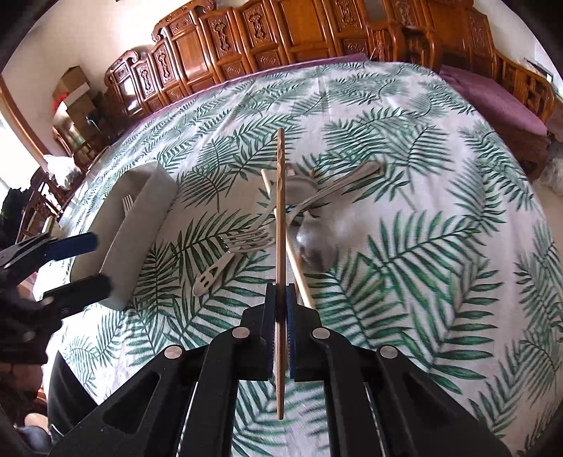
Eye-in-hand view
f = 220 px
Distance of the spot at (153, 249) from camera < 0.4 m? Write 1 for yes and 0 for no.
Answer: 1
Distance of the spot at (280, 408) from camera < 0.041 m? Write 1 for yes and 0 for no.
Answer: 0
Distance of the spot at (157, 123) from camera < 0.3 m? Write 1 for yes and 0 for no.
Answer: 0
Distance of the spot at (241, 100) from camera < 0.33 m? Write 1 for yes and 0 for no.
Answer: 0
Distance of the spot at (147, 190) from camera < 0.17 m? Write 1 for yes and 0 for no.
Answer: 0
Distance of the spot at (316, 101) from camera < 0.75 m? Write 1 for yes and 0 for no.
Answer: 1
